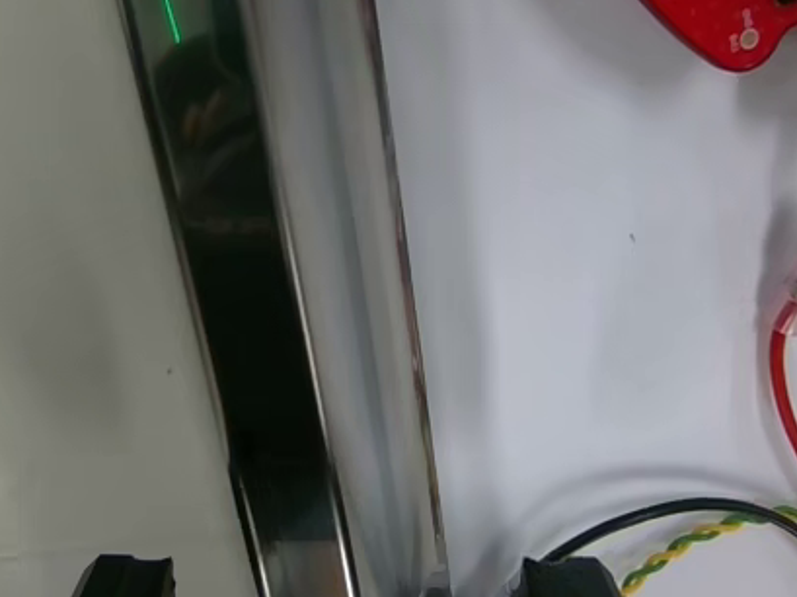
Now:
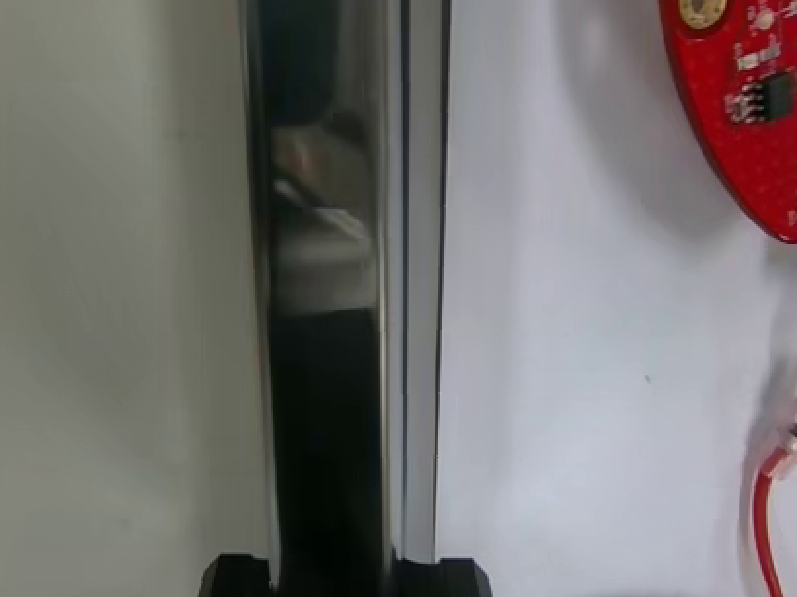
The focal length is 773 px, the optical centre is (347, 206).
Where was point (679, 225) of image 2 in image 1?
[643, 68]
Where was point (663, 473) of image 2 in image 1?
[664, 335]
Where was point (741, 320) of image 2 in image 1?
[730, 168]
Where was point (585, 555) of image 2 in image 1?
[590, 422]
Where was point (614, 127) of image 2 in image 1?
out of view
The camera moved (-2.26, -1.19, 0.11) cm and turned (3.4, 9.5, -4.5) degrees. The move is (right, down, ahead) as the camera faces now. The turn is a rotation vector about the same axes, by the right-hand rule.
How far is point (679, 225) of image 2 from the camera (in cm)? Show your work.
In image 1: (643, 68)
Lens distortion: small
Corrected for the turn = (643, 68) rotated by (-3.4, -9.5, 4.5) degrees = (509, 138)
Parallax in x = 509 − 679 = -170 px
Pixels from centre = 509 − 347 = 162 px
Depth = (focal length × move right − pixels from centre × move ahead) ÷ parallax = (773 × (-2.26) − 162 × 0.11) ÷ (-170) = (-1746.98 − 17.82) ÷ (-170) = -1764.8 ÷ (-170) = 10.4 cm
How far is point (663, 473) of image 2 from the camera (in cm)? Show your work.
In image 1: (664, 335)
Lens distortion: small
Corrected for the turn = (664, 335) rotated by (-3.4, -9.5, 4.5) degrees = (513, 394)
Parallax in x = 513 − 663 = -150 px
Pixels from centre = 513 − 347 = 166 px
Depth = (focal length × move right − pixels from centre × move ahead) ÷ parallax = (773 × (-2.26) − 166 × 0.11) ÷ (-150) = (-1746.98 − 18.26) ÷ (-150) = -1765.24 ÷ (-150) = 11.8 cm
